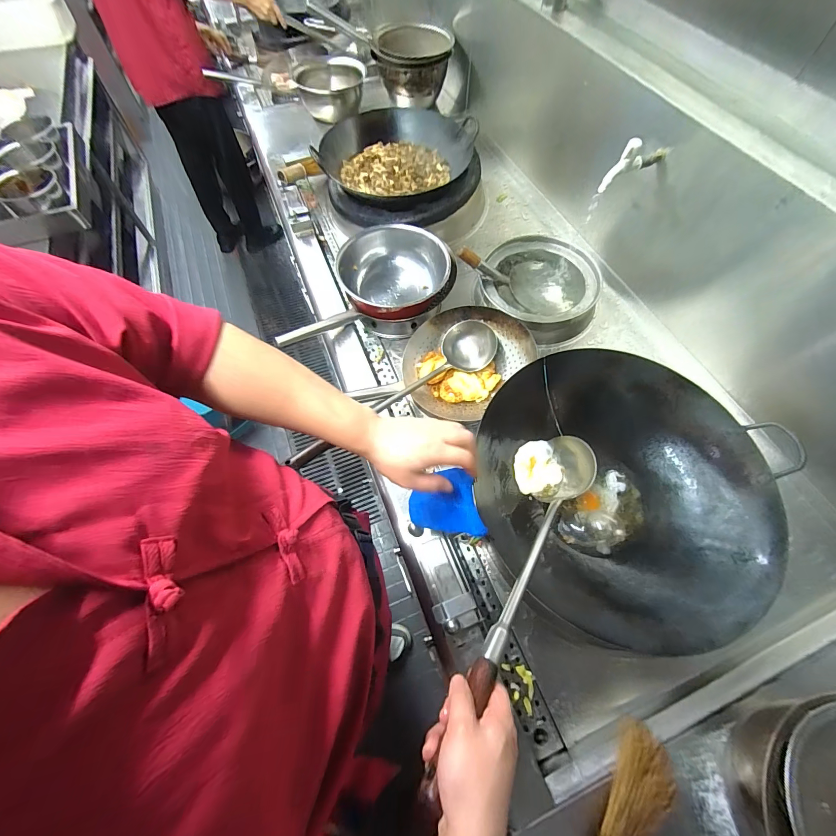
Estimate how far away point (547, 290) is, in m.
0.941
